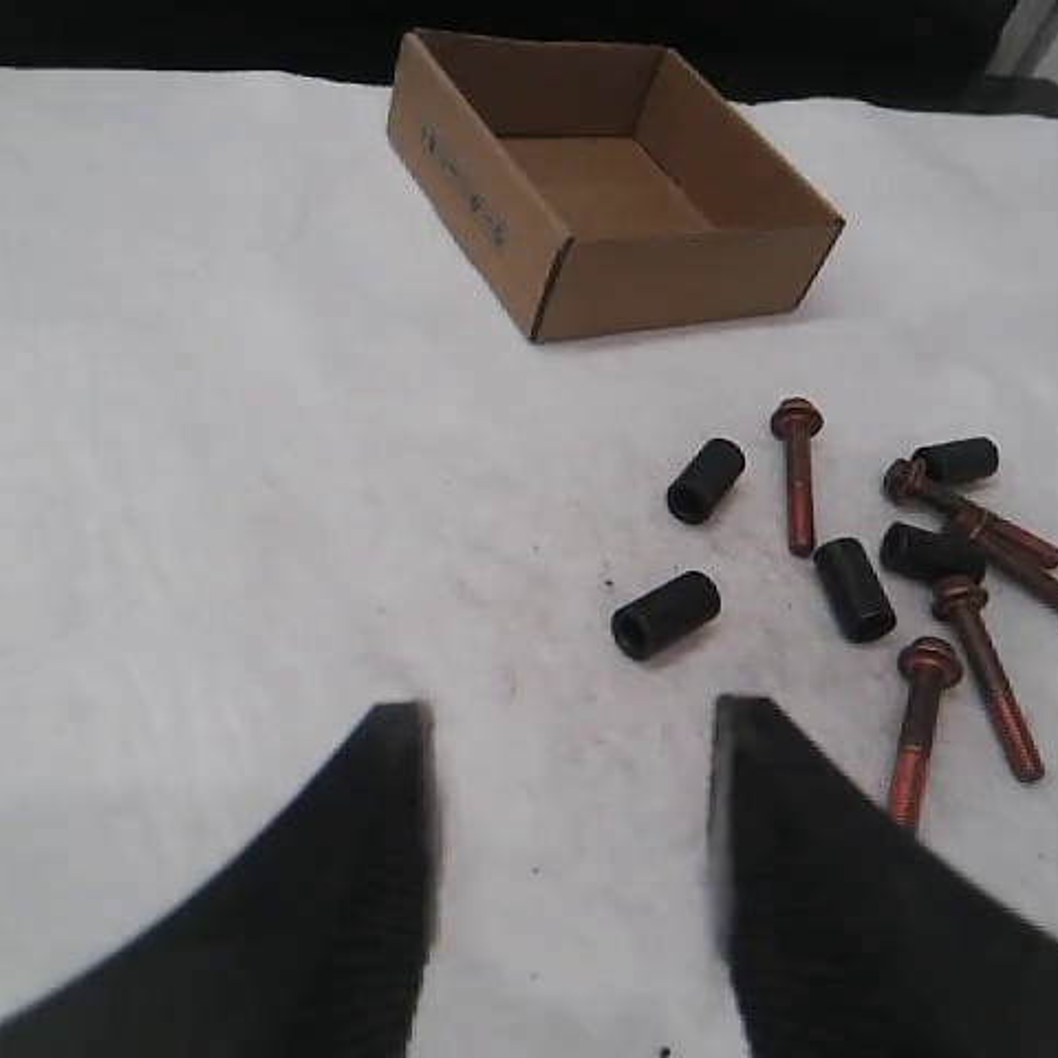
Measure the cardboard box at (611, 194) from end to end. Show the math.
True size ≈ 18.3 cm
Edge pixels: (418, 181), (831, 209)
Size in the image = √((831 - 418)² + (209 - 181)²) = 414 px
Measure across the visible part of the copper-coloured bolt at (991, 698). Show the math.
True size ≈ 7.1 cm
Edge pixels: (951, 577), (1017, 776)
Size in the image = √((1017 - 951)² + (776 - 577)²) = 210 px
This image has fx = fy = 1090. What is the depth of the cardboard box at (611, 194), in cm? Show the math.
Distance = focal length × true size / size in the image = 1090 × 18.3 / 414 = 48.2 cm
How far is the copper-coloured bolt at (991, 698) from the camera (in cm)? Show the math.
Distance = focal length × true size / size in the image = 1090 × 7.1 / 210 = 36.9 cm
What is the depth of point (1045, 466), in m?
0.480
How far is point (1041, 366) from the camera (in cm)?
53.6
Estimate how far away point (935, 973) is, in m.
0.068
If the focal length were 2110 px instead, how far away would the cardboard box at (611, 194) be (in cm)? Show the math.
Distance = focal length × true size / size in the image = 2110 × 18.3 / 414 = 93.3 cm
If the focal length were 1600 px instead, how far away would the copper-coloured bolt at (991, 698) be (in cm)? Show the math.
Distance = focal length × true size / size in the image = 1600 × 7.1 / 210 = 54.1 cm
